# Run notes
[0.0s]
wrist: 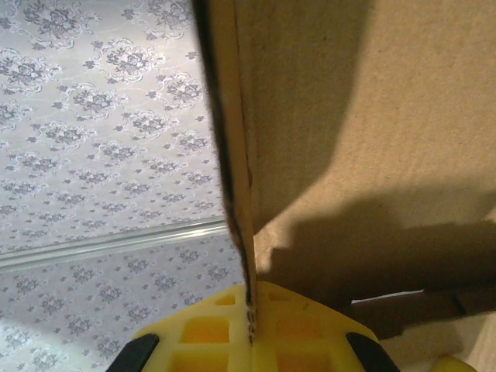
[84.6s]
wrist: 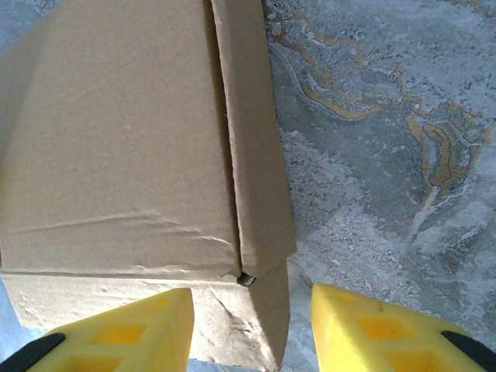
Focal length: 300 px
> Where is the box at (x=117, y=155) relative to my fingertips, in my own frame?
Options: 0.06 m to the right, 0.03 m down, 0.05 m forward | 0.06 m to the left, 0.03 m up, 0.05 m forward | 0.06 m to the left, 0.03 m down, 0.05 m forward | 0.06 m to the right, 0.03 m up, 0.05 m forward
0.06 m to the left, 0.03 m up, 0.05 m forward
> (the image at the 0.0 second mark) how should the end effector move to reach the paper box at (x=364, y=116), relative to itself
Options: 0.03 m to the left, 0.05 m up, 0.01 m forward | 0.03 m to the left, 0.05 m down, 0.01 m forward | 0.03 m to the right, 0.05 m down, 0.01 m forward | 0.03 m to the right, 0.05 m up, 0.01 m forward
0.03 m to the right, 0.05 m up, 0.01 m forward
